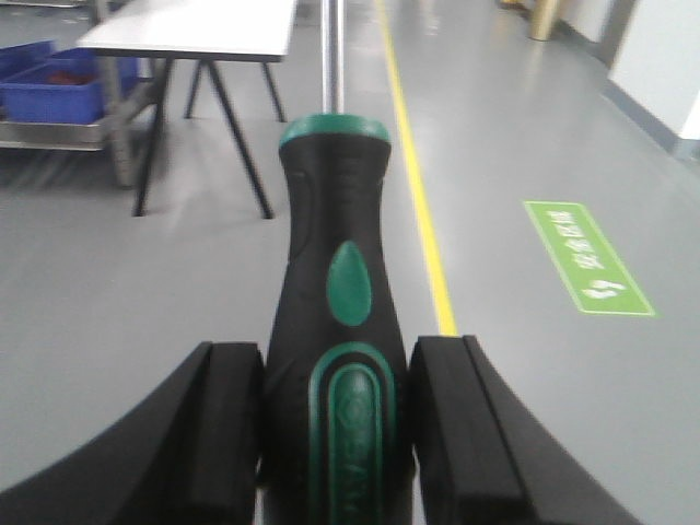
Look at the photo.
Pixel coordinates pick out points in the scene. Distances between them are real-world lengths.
The Euclidean distance from the spot at pixel <614, 221> to the spot at pixel <266, 305> measures 1.48 meters.
The camera sees the spot at pixel <194, 259> at a depth of 1.92 meters.
Seen from the camera, the spot at pixel <640, 304> lies at a depth of 1.82 meters.
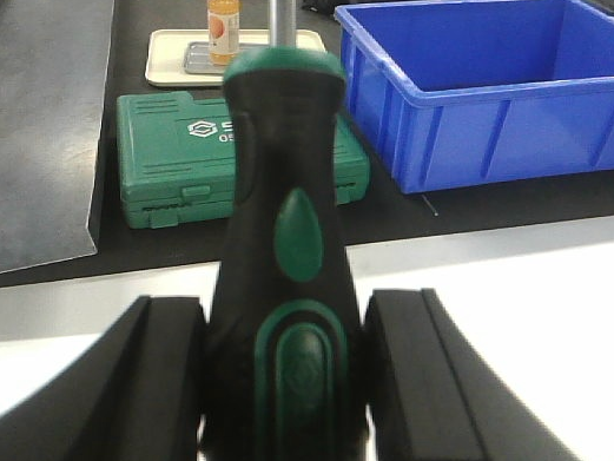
The Euclidean distance from the spot at pixel <164, 51> to the spot at pixel <393, 143> measures 0.60 meters.
The camera sees the spot at pixel <588, 288> at a depth of 0.81 meters.
Seen from the camera, the spot at pixel <352, 159> lies at a depth of 0.81 meters.
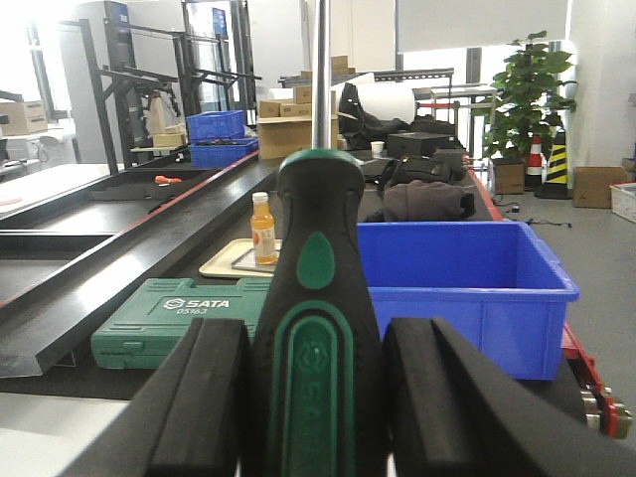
The Euclidean distance from the spot at pixel <237, 204> to the spot at pixel <101, 306> measures 0.80 meters.
The camera sees the spot at pixel <486, 208> at a depth of 1.73 meters.
Seen from the camera, the spot at pixel <318, 231> lies at a depth of 0.11 meters.
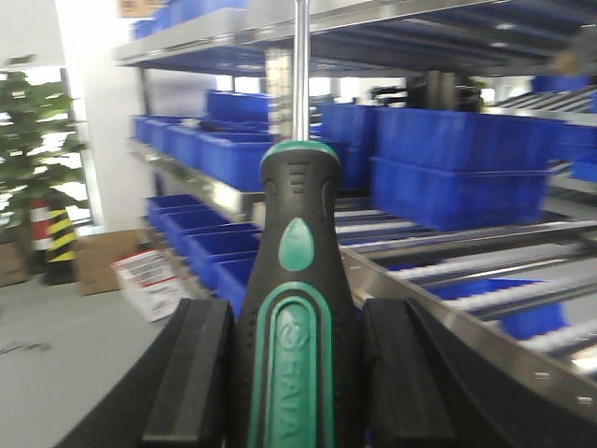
The Euclidean distance from the spot at pixel <493, 128> to the spot at pixel <527, 147> measures 0.17 meters.
The camera sees the spot at pixel <527, 147> at a depth of 1.33 meters.
Seen from the camera, the spot at pixel <119, 288> lies at a depth of 2.95 meters.
